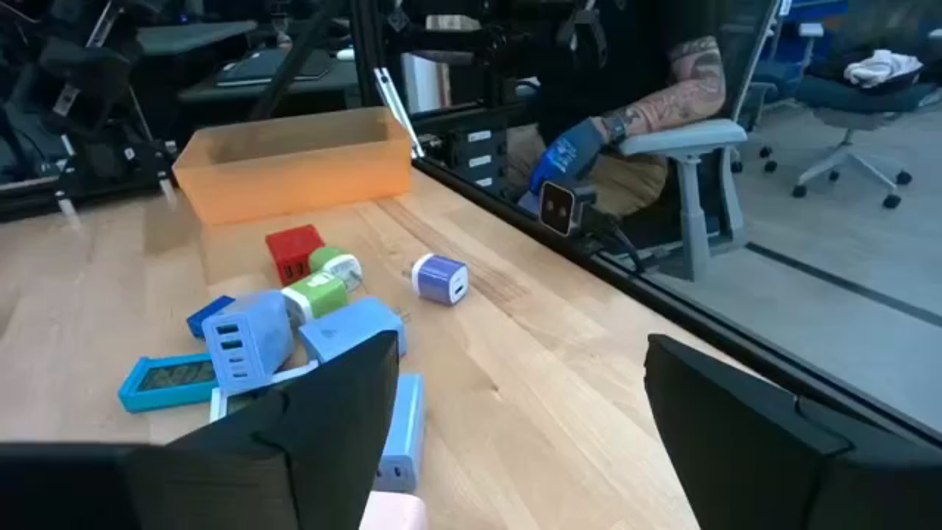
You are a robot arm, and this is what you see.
Where in 3D space is the clock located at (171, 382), relative to the camera? Use the camera axes x right, y up, z backward and give the answer in centimetres.
=> (-18.8, -6.9, -29.2)
